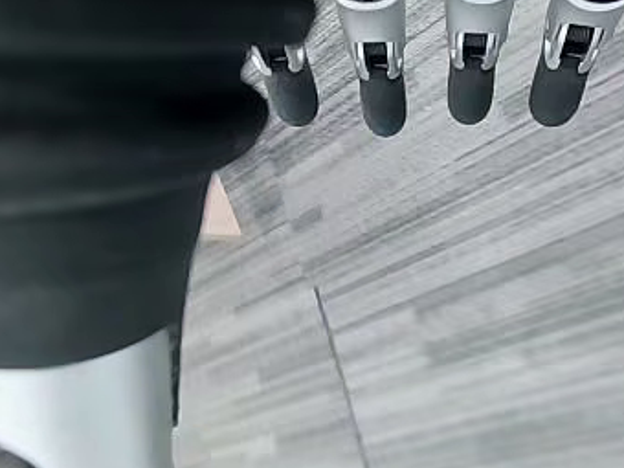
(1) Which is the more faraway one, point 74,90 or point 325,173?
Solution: point 325,173
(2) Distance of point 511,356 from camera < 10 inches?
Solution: no
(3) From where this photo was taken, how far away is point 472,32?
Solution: 6.0 inches
